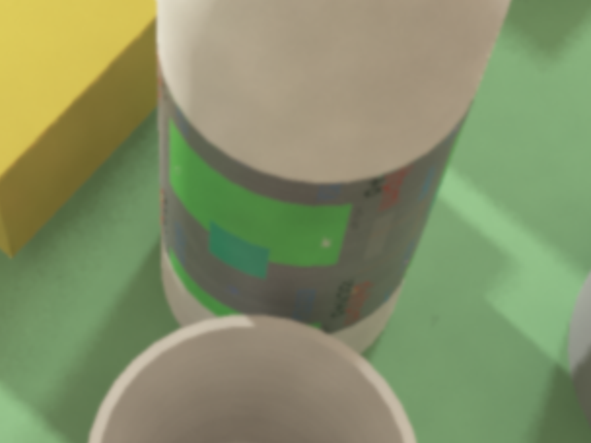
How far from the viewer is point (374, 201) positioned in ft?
1.22

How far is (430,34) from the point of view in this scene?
1.039 ft

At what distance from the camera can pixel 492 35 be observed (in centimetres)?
33.2

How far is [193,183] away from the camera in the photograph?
389 mm

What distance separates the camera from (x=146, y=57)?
489 mm
